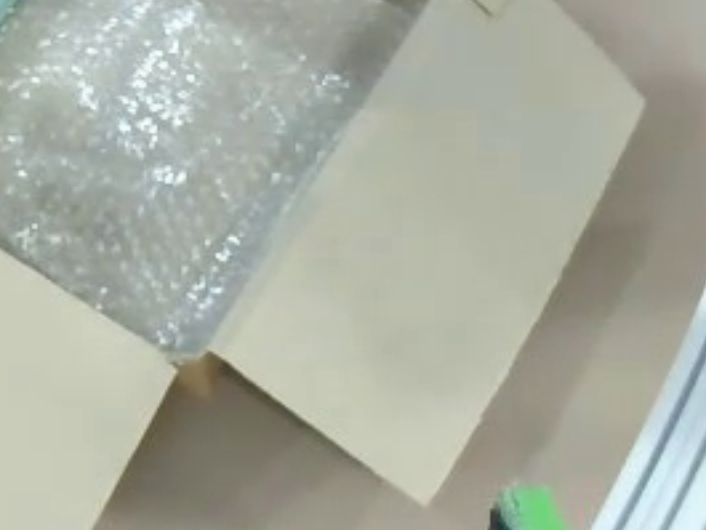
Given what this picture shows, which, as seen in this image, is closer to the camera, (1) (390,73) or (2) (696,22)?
(1) (390,73)

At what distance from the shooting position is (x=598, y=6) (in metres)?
0.56

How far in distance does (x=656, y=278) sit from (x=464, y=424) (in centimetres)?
15.8

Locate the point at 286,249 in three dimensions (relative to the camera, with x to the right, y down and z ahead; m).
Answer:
(-0.027, -0.007, 0.395)

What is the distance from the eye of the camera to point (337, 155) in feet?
1.34

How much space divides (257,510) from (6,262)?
0.17 m

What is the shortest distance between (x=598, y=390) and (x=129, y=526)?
0.816ft

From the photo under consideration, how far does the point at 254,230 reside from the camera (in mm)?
492

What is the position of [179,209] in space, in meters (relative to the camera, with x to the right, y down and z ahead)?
(-0.089, -0.029, 0.494)

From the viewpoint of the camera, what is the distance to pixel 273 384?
0.39 m

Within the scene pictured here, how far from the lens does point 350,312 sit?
406 millimetres

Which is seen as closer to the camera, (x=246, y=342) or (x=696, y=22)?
(x=246, y=342)

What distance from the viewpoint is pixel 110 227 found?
1.596ft

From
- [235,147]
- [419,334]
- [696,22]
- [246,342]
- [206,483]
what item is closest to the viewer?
[246,342]

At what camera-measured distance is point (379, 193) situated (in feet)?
1.36

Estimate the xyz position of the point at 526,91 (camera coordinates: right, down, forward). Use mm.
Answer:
(85, -82, 456)

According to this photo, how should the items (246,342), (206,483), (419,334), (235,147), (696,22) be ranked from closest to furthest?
(246,342)
(419,334)
(206,483)
(235,147)
(696,22)

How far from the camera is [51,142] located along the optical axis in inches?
19.59

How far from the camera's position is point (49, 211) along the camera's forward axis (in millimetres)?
486

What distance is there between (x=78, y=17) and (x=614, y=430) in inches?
14.60

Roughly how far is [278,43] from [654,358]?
0.876 ft
